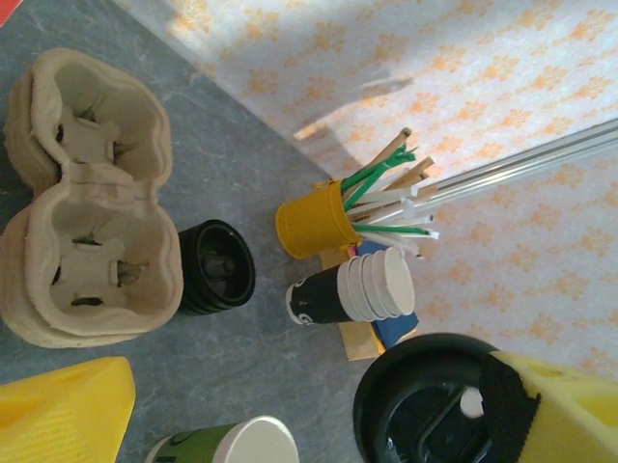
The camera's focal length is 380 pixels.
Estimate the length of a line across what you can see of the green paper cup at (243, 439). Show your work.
Real size ≈ 11.5 cm
Edges: (163, 439), (293, 439)
Size in pixels = 293 − 163 = 130 px
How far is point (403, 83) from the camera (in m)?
0.616
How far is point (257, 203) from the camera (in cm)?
55.2
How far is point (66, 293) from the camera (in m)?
0.263
